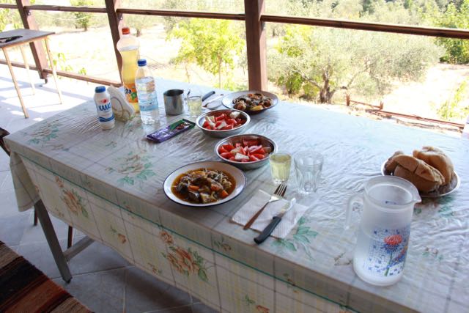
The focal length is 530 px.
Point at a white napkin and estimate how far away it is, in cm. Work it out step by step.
Position in the image: (269, 214)
Opposite edges: (238, 210), (300, 217)
Apparent size = sqrt((300 - 238)^2 + (217 - 210)^2) = 62 px
Actual size ≈ 15.7 cm
Distance from the camera = focal length * actual size / apparent size = 530 * 15.7 / 62 = 134.2 cm
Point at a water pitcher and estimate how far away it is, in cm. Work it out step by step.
Position in the image: (382, 229)
Opposite edges: (375, 284), (390, 176)
Apparent size = sqrt((390 - 375)^2 + (284 - 176)^2) = 109 px
Actual size ≈ 22.8 cm
Distance from the camera = focal length * actual size / apparent size = 530 * 22.8 / 109 = 110.9 cm
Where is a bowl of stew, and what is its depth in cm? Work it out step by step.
Position in the image: (204, 184)
Opposite edges: (163, 188), (245, 179)
Apparent size = sqrt((245 - 163)^2 + (188 - 179)^2) = 82 px
Actual size ≈ 22.4 cm
Distance from the camera = focal length * actual size / apparent size = 530 * 22.4 / 82 = 144.8 cm
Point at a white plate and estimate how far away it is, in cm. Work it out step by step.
Position in the image: (210, 166)
Opposite edges: (163, 185), (245, 177)
Apparent size = sqrt((245 - 163)^2 + (185 - 177)^2) = 82 px
Actual size ≈ 23.0 cm
Distance from the camera = focal length * actual size / apparent size = 530 * 23.0 / 82 = 148.7 cm
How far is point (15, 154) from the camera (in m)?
1.838
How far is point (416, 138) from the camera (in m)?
1.639
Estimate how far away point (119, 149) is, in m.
1.686
